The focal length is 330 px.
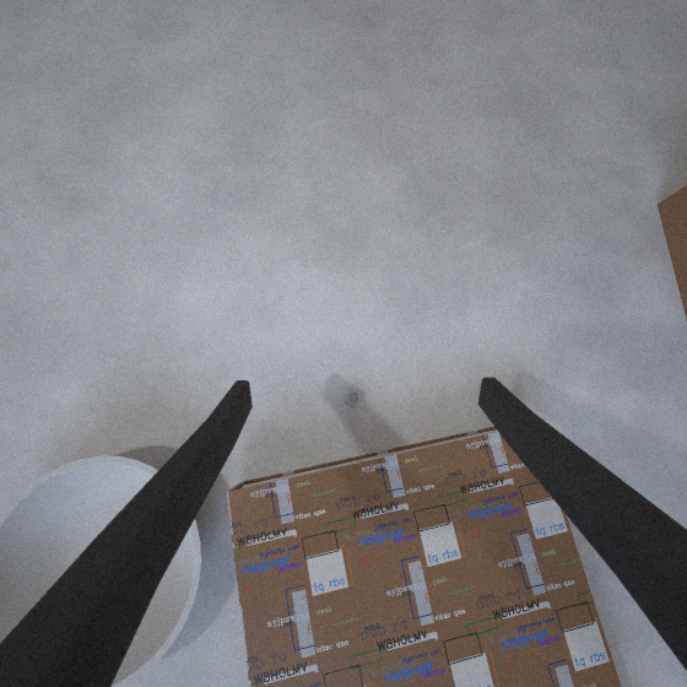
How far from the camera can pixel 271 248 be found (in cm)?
21.4

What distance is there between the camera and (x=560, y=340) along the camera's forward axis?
208 mm

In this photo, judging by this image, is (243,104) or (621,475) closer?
(621,475)

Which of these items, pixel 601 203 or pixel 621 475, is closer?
pixel 621 475

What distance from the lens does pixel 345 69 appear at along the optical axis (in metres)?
0.250

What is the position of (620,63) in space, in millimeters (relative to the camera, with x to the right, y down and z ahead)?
(223, -226, 263)

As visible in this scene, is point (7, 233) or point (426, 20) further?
point (426, 20)

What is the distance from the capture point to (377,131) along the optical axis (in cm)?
23.8

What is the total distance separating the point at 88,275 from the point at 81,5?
0.228 meters

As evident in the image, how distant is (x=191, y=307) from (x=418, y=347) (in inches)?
5.63

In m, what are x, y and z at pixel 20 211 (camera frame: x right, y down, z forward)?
(-0.210, -0.086, 0.212)

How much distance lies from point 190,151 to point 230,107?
0.046 metres

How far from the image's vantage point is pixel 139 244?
0.211 m

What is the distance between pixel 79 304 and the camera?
200 mm

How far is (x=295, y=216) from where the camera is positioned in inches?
8.66

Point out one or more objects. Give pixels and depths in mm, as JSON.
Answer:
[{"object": "bowl", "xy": [65, 531], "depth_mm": 168}, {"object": "nut", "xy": [357, 394], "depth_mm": 190}]

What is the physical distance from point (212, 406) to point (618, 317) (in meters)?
0.262

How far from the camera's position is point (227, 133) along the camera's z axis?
0.763 ft
